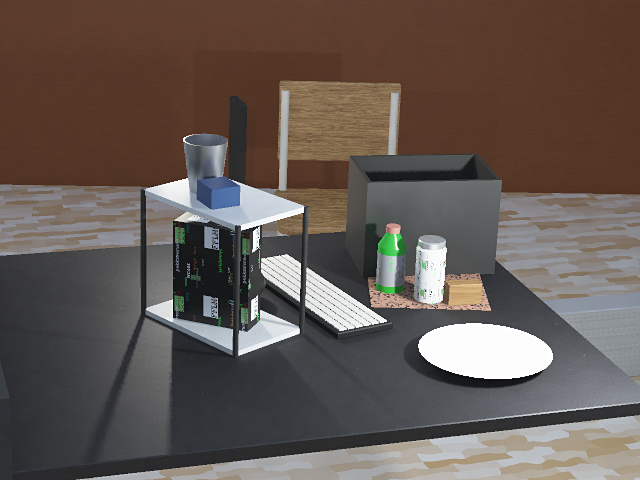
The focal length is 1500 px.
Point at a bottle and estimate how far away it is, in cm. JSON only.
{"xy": [391, 261], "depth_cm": 319.4}
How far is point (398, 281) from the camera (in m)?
3.21
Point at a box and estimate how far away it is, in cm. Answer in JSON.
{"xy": [215, 272], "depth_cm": 296.0}
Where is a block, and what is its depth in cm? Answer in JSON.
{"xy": [463, 292], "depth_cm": 316.3}
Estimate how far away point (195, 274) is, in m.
2.98
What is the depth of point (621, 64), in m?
6.69
